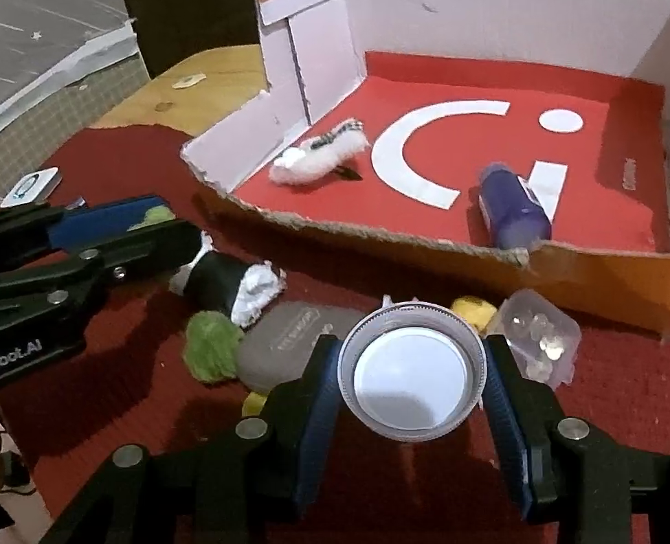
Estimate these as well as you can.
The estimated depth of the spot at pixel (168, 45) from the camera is 1076 mm.
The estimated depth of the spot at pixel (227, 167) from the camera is 270 mm.
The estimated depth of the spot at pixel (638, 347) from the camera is 140 mm.
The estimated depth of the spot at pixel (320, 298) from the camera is 203 mm.
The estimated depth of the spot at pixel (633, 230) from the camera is 173 mm.
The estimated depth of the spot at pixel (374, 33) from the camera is 324 mm.
